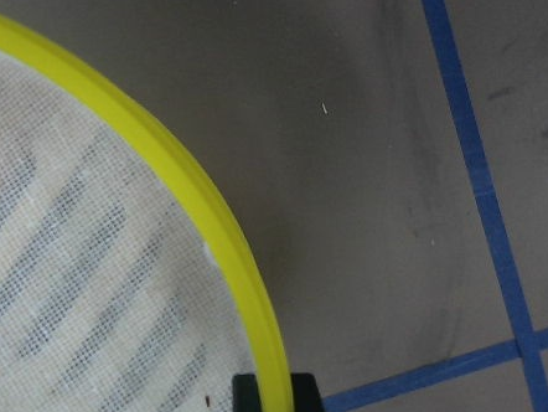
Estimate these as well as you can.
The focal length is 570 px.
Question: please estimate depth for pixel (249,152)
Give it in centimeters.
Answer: 26.5

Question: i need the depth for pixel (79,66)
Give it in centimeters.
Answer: 11.2

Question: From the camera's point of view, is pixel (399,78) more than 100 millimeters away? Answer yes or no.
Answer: Yes

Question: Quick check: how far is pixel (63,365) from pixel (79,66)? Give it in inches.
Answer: 3.5

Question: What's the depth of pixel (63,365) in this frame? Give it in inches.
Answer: 6.2

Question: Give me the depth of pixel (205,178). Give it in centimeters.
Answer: 11.7

